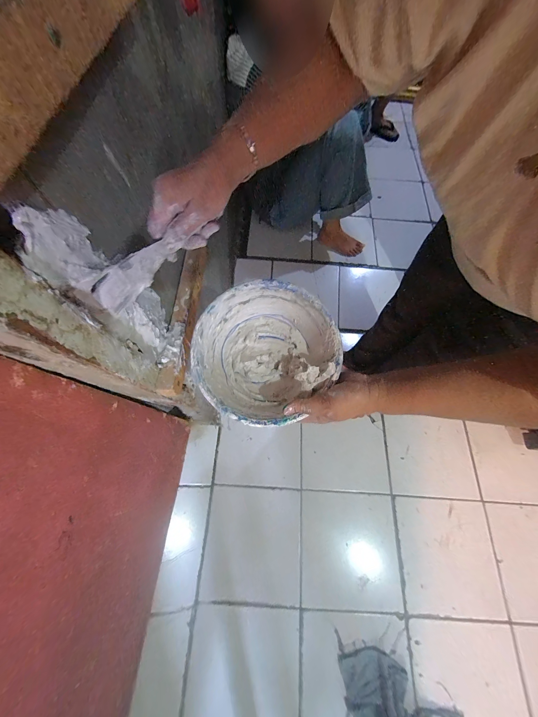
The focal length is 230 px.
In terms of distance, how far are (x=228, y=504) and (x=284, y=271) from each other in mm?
948

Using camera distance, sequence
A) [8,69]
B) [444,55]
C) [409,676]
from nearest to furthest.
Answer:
[8,69] < [444,55] < [409,676]

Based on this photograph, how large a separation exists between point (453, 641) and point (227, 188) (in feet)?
3.906

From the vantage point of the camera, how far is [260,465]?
829 millimetres

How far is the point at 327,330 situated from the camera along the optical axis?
1.079 feet

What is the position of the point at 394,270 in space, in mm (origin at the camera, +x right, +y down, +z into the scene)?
(574, -404, 1068)

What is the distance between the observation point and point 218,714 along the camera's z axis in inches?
24.32

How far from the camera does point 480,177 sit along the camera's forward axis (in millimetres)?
194

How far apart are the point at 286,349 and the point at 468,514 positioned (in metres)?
0.922

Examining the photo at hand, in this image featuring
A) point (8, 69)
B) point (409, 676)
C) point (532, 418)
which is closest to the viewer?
point (8, 69)

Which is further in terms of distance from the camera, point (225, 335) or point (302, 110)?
point (225, 335)

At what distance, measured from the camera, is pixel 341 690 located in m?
0.639

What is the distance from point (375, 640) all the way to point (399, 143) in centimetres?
228.0

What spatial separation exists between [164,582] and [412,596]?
72.3cm

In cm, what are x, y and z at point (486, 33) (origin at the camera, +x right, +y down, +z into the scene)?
(13.3, -19.9, 14.3)

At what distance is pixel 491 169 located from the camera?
0.183 m

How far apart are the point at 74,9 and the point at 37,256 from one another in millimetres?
168

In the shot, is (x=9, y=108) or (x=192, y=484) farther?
(x=192, y=484)

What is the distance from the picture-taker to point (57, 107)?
5.90 inches

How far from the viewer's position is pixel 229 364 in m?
0.373

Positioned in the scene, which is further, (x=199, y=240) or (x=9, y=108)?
(x=199, y=240)

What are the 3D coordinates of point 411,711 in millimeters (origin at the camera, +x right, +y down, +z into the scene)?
(361, 894, 592)

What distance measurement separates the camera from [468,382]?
10.16 inches
